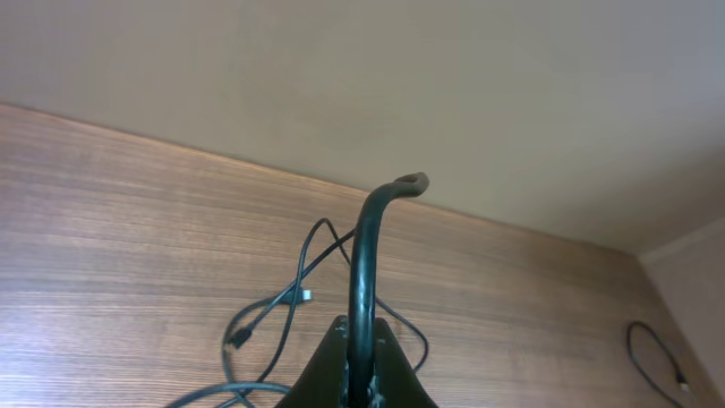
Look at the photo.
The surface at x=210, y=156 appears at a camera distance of 59.6 centimetres.
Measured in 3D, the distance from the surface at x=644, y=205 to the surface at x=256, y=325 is 85.5 centimetres.
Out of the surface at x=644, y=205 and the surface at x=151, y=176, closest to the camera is the surface at x=151, y=176.
